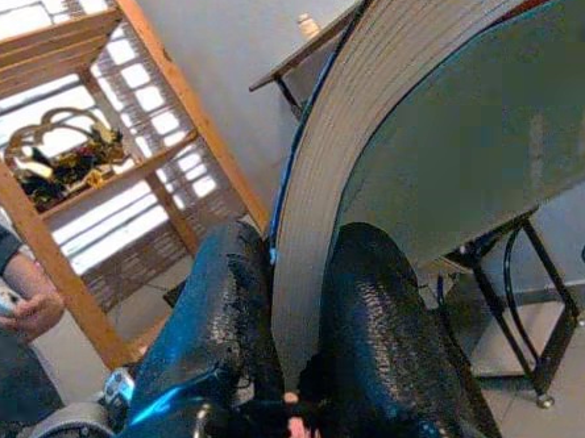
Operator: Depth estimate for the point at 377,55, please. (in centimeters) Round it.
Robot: 7 cm.
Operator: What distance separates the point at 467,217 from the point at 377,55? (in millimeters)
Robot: 76 mm.
